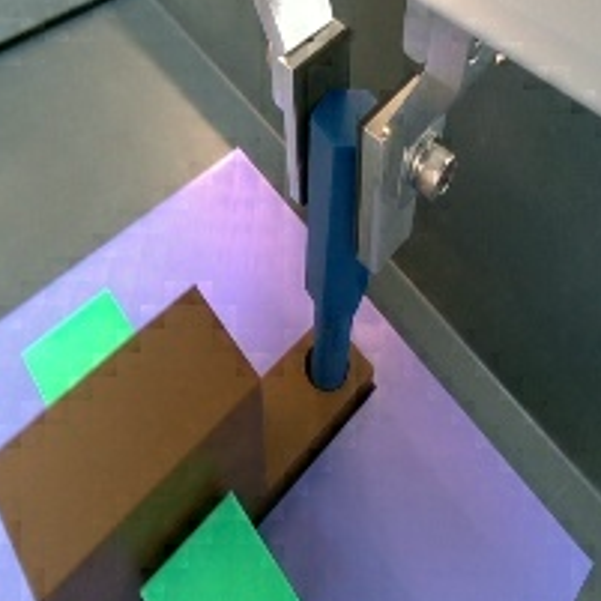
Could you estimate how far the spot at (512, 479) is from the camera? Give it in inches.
7.6 inches, roughly.
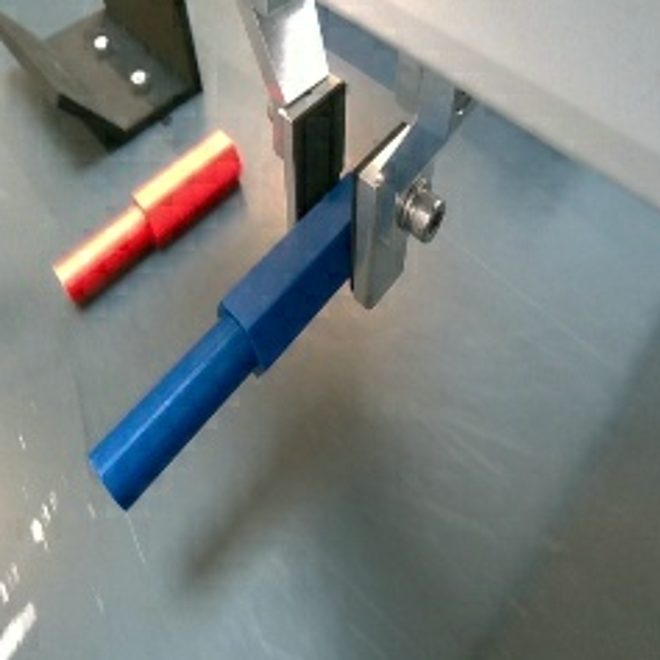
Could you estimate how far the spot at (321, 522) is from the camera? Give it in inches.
6.3 inches, roughly.
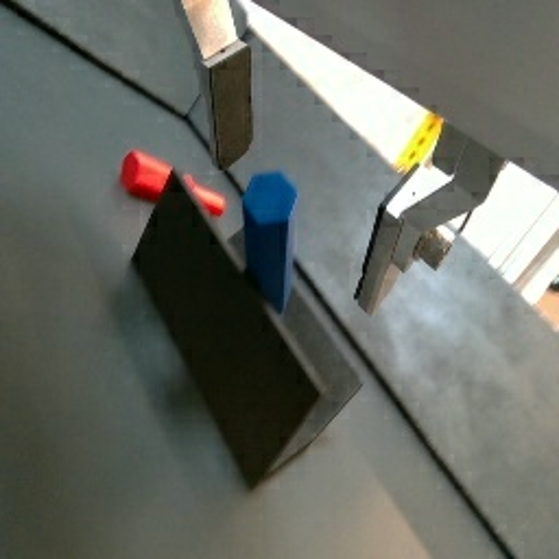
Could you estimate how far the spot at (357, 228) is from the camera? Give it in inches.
16.9 inches, roughly.
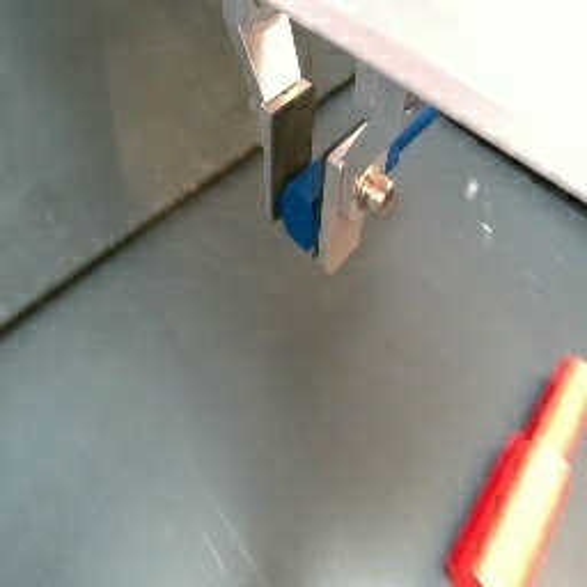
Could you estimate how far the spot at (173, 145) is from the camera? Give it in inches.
8.4 inches, roughly.
